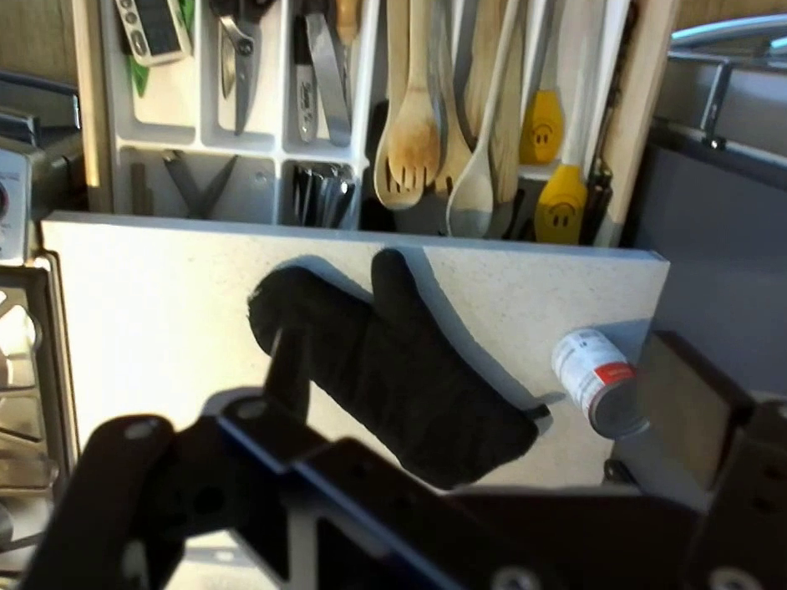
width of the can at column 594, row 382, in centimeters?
7.0 cm
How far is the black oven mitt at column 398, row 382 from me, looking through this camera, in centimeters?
66.4 cm
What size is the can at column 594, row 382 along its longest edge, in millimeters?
128 mm
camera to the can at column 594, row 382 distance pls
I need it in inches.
24.4 in
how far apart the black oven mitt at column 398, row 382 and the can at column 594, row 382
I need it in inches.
7.9 in
